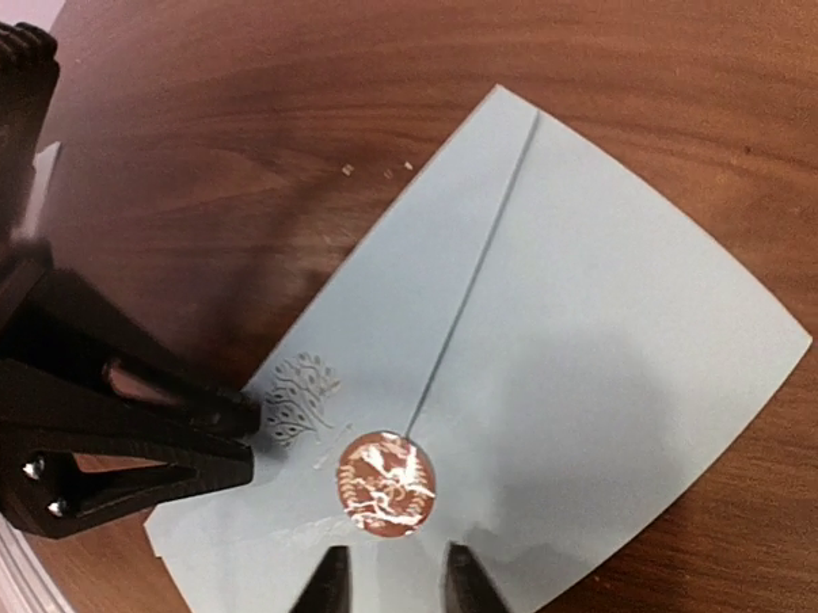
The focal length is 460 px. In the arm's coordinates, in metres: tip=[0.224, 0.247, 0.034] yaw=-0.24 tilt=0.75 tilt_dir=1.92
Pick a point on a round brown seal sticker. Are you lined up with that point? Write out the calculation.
Round brown seal sticker: at (385, 478)
Where the gripper would land if it went straight down: (442, 540)
Offset right in the picture ≈ -0.017 m
Offset up in the picture ≈ 0.018 m
Picture right, in the arm's axes = (cos(yaw), sin(yaw)) = (cos(-0.24), sin(-0.24)) = (0.971, -0.238)
Picture up, in the arm's axes = (-sin(yaw), cos(yaw)) = (0.238, 0.971)
Move = offset right × picture right + offset up × picture up = -0.017 × (0.971, -0.238) + 0.018 × (0.238, 0.971) = (-0.012, 0.022) m
New position = tip + move = (0.224, 0.247) + (-0.012, 0.022) = (0.212, 0.269) m
Distance to move = √((-0.012)² + 0.022²) = 0.025 m
Lined up (within 0.02 m)? 0.025 ≥ 0.02, so no
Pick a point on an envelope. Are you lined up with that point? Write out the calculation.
Envelope: at (571, 360)
Where the gripper would land if it went straight down: (442, 540)
Offset right in the picture ≈ 0.036 m
Offset up in the picture ≈ 0.047 m
Picture right, in the arm's axes = (cos(yaw), sin(yaw)) = (cos(-0.24), sin(-0.24)) = (0.971, -0.238)
Picture up, in the arm's axes = (-sin(yaw), cos(yaw)) = (0.238, 0.971)
Move = offset right × picture right + offset up × picture up = 0.036 × (0.971, -0.238) + 0.047 × (0.238, 0.971) = (0.046, 0.037) m
New position = tip + move = (0.224, 0.247) + (0.046, 0.037) = (0.270, 0.284) m
Distance to move = √(0.046² + 0.037²) = 0.059 m
Lined up (within 0.02 m)? 0.059 ≥ 0.02, so no
